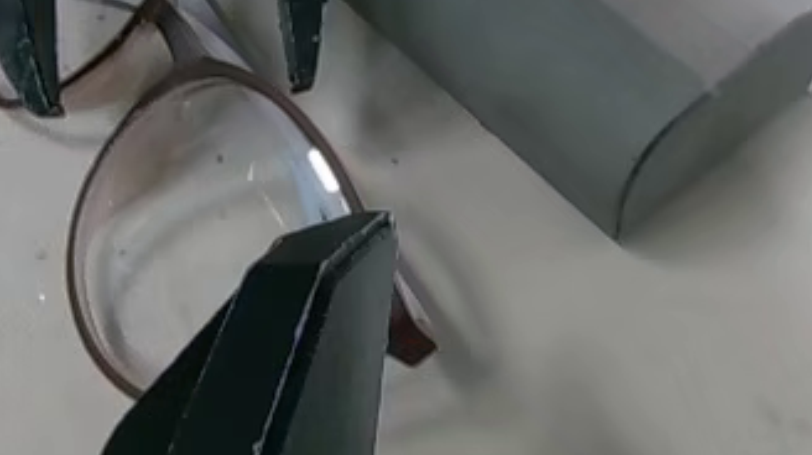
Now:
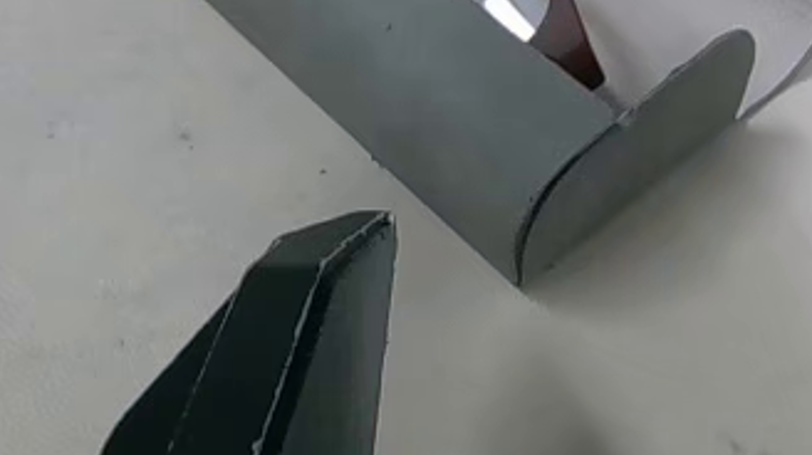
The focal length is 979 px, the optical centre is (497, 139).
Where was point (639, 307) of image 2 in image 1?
[718, 275]
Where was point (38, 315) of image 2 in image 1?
[149, 285]
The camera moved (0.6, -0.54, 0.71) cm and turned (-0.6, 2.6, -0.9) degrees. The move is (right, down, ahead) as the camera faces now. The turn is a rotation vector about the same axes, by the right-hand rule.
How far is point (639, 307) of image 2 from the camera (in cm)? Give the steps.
In image 1: (718, 275)
Lens distortion: small
Without the rotation = (718, 275) rotated by (0.6, -2.6, 0.9) degrees = (669, 266)
Disparity in y = 266 - 307 = -41 px
Pixels from centre = 266 - 139 = 127 px
Depth = (focal length × move down - pixels from centre × move ahead) / disparity = (979 × (-0.54) - 127 × 0.71) / (-41) = (-528.66 - 90.17) / (-41) = -618.83 / (-41) = 15.1 cm
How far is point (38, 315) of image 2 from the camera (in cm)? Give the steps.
In image 1: (149, 285)
Lens distortion: small
Without the rotation = (149, 285) rotated by (0.6, -2.6, 0.9) degrees = (96, 271)
Disparity in x = 96 - 38 = 58 px
Pixels from centre = 96 - 497 = -401 px
Depth = (focal length × move right - pixels from centre × move ahead) / disparity = (979 × 0.6 - (-401) × 0.71) / 58 = (587.4 - (-284.71)) / 58 = 872.11 / 58 = 15.0 cm
